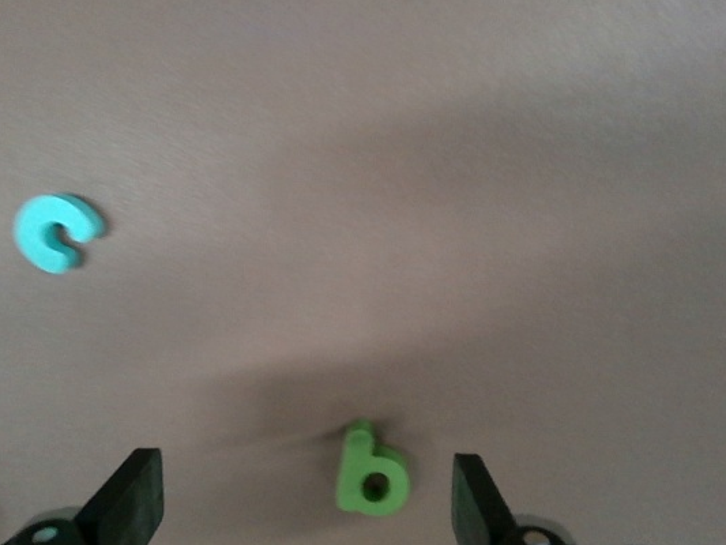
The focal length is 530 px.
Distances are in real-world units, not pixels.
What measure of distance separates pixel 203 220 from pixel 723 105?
171 millimetres

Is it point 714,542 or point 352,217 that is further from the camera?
point 714,542

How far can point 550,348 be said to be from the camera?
18.5cm

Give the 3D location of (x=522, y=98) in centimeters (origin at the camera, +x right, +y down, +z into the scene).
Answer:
(5.0, -5.5, 16.9)

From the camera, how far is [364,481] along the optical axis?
0.192 m

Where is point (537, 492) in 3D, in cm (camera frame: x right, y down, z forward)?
(6.5, 8.2, 19.6)

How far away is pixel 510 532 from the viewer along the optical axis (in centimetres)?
11.3

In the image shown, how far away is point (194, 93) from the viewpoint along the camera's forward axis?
0.166m

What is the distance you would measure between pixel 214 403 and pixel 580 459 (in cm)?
13.5

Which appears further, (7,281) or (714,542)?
(714,542)

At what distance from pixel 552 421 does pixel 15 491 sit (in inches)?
7.96

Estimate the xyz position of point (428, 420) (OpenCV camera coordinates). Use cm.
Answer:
(2.3, 5.3, 19.0)

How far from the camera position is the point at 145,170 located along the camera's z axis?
0.560ft

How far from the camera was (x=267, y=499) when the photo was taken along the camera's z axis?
0.195m

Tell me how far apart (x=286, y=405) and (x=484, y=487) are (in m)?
0.081

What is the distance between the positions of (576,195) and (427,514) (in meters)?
0.127

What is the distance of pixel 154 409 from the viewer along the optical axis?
7.36 inches

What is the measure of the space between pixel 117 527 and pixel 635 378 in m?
0.169

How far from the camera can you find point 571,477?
19.5 centimetres

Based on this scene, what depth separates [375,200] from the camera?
17.4 centimetres
